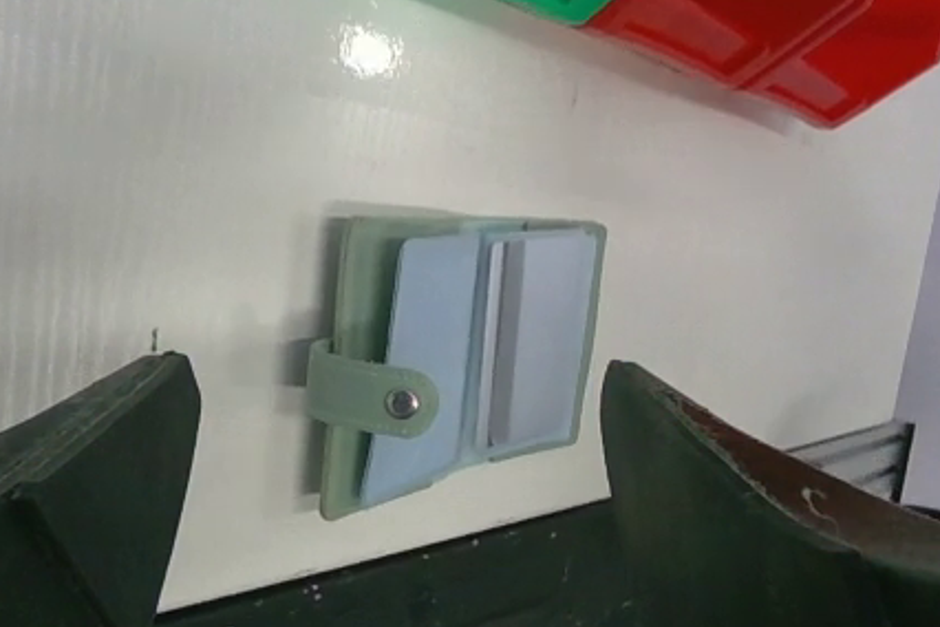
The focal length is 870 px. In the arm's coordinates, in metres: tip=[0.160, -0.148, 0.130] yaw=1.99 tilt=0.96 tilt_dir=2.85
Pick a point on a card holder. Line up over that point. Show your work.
Card holder: pixel (453, 360)
Where the gripper would land: (105, 262)
Error right in the image ≈ 0.125 m
Error up in the image ≈ -0.052 m
Image right, in the arm's axes = (cos(yaw), sin(yaw)) = (cos(1.99), sin(1.99)) = (-0.407, 0.913)
Image up, in the arm's axes = (-sin(yaw), cos(yaw)) = (-0.913, -0.407)
Move = error right × image right + error up × image up = 0.125 × (-0.407, 0.913) + (-0.052) × (-0.913, -0.407) = (-0.003, 0.135) m
New position = tip + move = (0.160, -0.148) + (-0.003, 0.135) = (0.157, -0.013) m
Length of the move = √((-0.003)² + 0.135²) = 0.135 m
Lined up before the move (within 0.02 m)? 0.135 ≥ 0.02, so no
